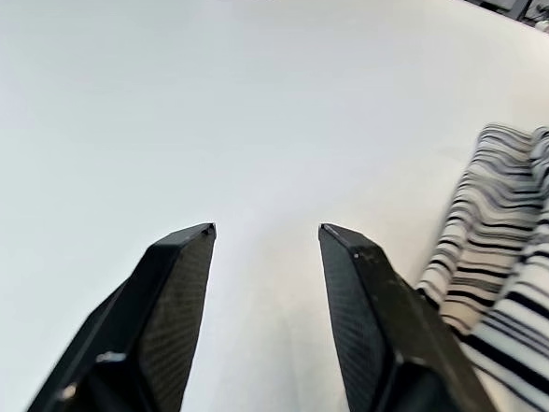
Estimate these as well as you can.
Guess how far the spot at <185, 277> is from the lens.
1. 2.8 in
2. 5.0 in
Answer:
1
i need the depth for the spot at <319, 234>
1. 3.9 in
2. 7.6 in
Answer:
1
Of the spot at <280, 357> and the spot at <294, 178>, which sits deeper in the scene?
1. the spot at <294, 178>
2. the spot at <280, 357>
Answer:
1
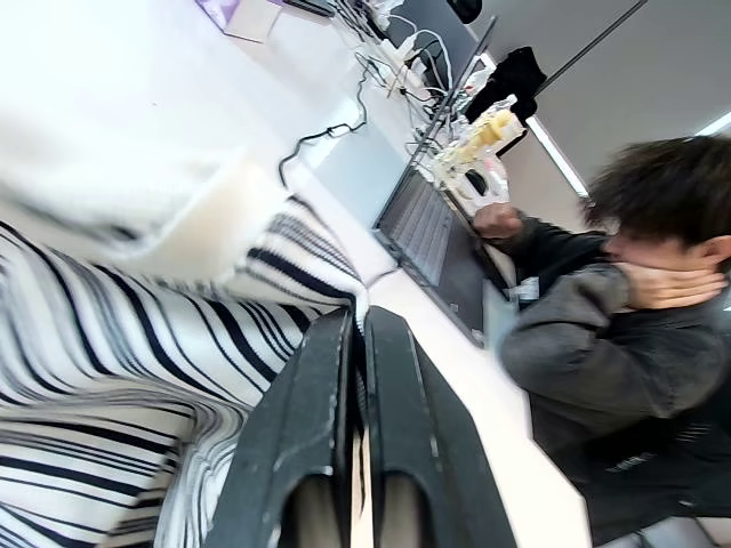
Guess how far the spot at <161, 461> is from the lens.
1. 5.7 in
2. 3.7 in
Answer:
1
i need the depth for the laptop @ <428, 234>
1. 15.7 in
2. 31.8 in
3. 22.3 in
Answer:
3
Of the spot at <355, 17> and the spot at <715, 259>, which sits deeper in the scene?
1. the spot at <715, 259>
2. the spot at <355, 17>
Answer:
2
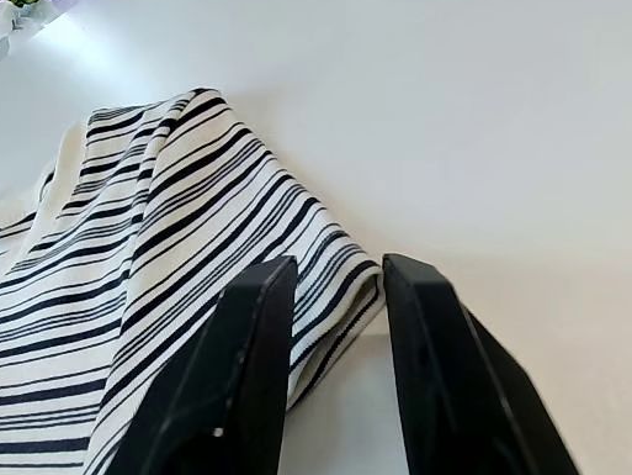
Guess how far the sleeve hem @ <322, 294> is from the lens.
1. 29.3 in
2. 4.0 in
3. 15.1 in
4. 7.8 in
Answer:
2
i need the depth for the spot at <221, 214>
1. 5.7 in
2. 3.2 in
Answer:
1
Of the spot at <357, 397> and the spot at <83, 346>, which sits deeper in the scene?
1. the spot at <357, 397>
2. the spot at <83, 346>
Answer:
2
